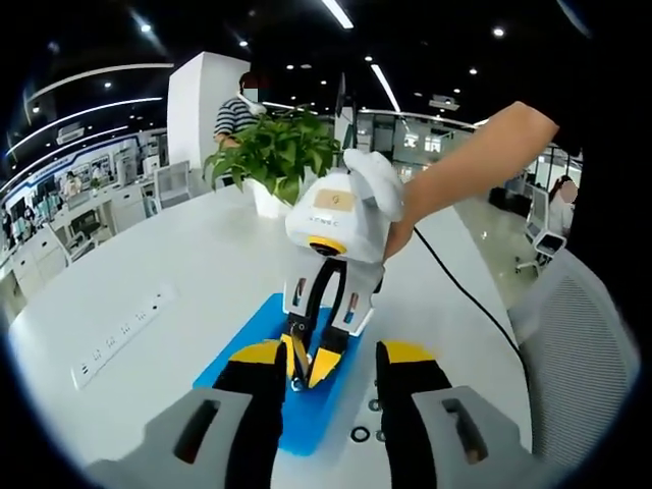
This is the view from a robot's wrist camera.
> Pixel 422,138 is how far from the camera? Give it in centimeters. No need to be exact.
509 cm
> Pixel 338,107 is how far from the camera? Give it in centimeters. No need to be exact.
154 cm
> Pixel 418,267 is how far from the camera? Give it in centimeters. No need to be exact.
42 cm
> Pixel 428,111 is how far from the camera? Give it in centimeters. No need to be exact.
469 cm
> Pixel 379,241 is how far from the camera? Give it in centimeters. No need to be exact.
15 cm
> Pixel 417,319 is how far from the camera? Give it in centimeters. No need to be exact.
29 cm
